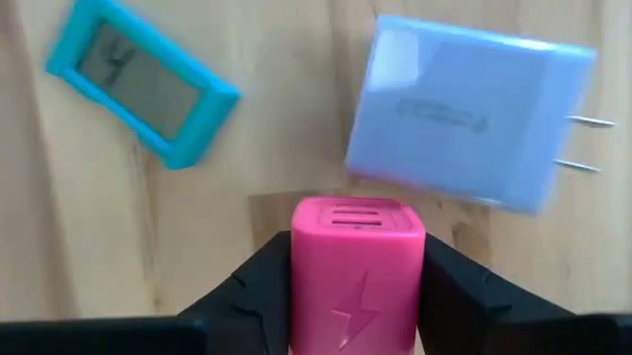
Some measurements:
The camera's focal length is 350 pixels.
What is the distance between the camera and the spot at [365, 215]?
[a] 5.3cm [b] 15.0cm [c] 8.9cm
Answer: [c] 8.9cm
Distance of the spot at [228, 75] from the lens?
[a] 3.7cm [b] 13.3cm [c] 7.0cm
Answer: [b] 13.3cm
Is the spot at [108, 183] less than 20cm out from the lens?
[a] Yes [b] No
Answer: [a] Yes
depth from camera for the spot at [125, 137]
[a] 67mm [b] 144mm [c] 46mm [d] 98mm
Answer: [b] 144mm
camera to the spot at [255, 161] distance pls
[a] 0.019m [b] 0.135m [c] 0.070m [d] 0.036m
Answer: [b] 0.135m
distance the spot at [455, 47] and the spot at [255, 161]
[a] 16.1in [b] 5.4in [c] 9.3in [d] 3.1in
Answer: [d] 3.1in
